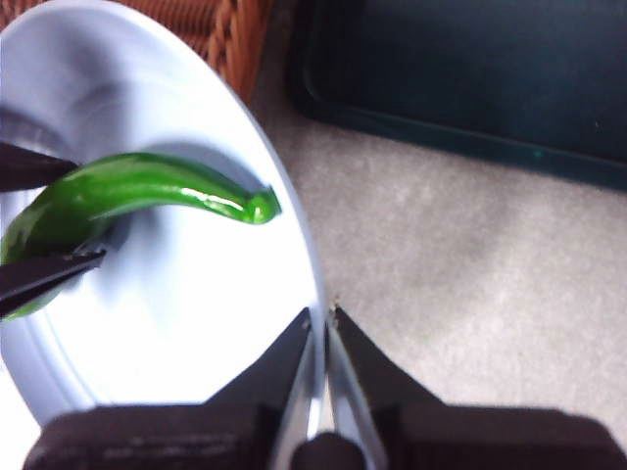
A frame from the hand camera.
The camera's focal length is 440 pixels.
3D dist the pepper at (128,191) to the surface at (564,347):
0.188 m
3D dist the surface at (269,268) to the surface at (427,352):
0.107 m
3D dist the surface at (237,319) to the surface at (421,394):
0.097 m
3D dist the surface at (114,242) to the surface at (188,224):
0.045 m
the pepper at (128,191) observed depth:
0.155 m
